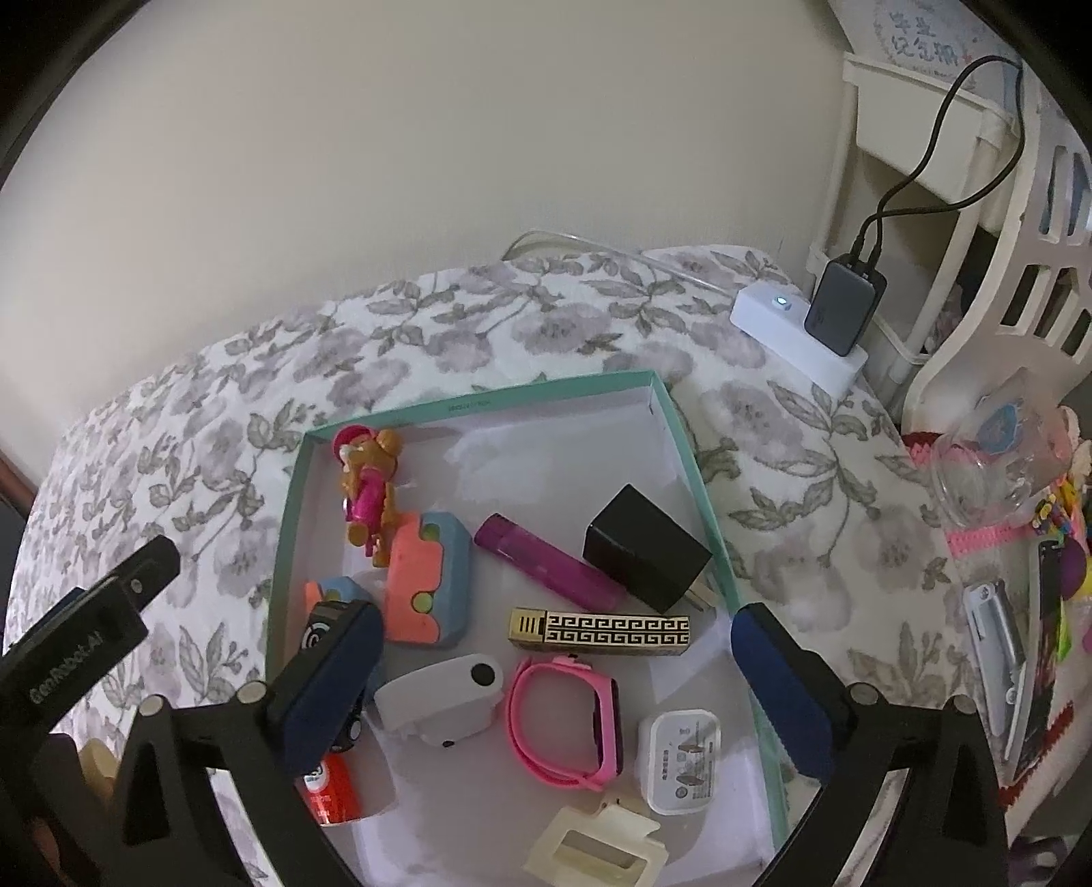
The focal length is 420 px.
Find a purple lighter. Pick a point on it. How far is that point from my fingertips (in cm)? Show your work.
Where the fingertips would meet: pixel (557, 596), depth ≈ 12.9 cm
Purple lighter: pixel (536, 559), depth ≈ 20.6 cm
Forward = object depth - fingertip depth = 20.6 - 12.9 = 7.7 cm
Right of the fingertips ≈ -1.0 cm
Down from the fingertips ≈ 0.2 cm
Total distance = √(forward² + right² + down²) = √(7.7² + (-1.0)² + 0.2²) = 7.8 cm
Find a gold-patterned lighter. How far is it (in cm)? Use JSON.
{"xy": [532, 630], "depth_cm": 17.7}
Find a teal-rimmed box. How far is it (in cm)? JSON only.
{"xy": [581, 386], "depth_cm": 25.2}
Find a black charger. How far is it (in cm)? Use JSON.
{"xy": [847, 297], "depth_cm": 21.6}
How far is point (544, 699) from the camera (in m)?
0.179
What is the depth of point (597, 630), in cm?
17.5
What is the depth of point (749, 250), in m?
0.382
